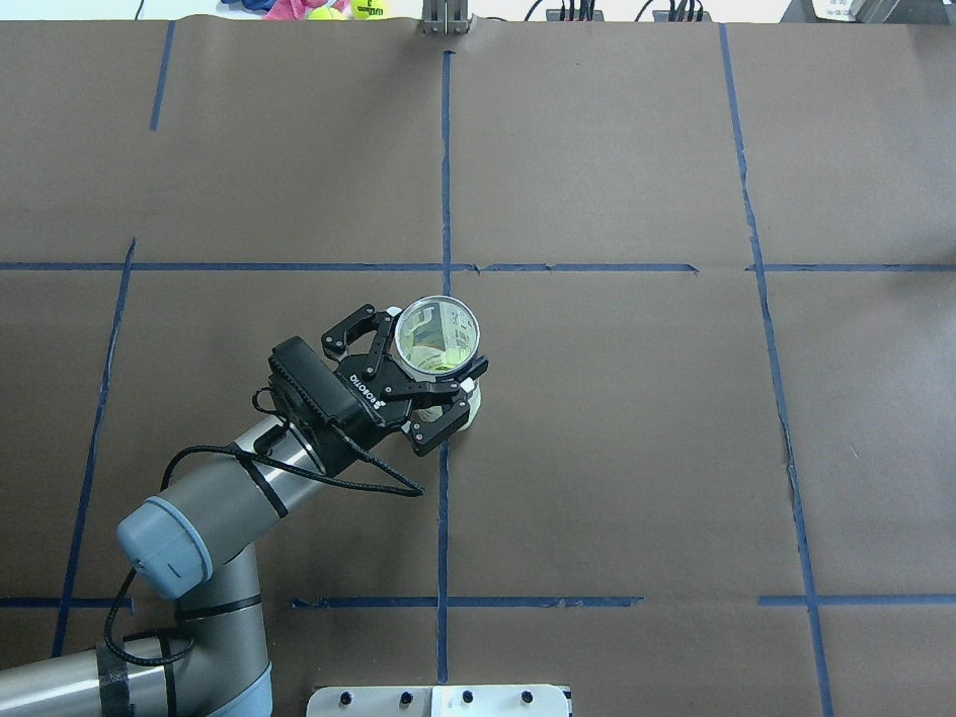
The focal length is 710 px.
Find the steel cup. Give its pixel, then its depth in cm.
(870, 5), 107.8 cm
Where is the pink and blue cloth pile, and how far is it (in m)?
(276, 3), 1.162 m
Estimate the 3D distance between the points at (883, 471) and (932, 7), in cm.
77.2
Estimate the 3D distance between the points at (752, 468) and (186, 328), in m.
0.69
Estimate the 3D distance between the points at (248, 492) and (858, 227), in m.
0.83
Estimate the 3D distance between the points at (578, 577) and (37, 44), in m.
1.04
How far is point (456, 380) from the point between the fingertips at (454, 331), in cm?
5.8
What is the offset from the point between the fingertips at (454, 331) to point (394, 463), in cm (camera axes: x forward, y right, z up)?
14.9, -7.0, -14.7
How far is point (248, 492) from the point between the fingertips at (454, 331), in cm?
23.5
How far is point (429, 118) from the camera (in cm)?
97.8
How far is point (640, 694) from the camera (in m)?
0.73
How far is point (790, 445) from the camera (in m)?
0.82
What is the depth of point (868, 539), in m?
0.79
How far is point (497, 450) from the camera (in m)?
0.82
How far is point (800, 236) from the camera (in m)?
0.92
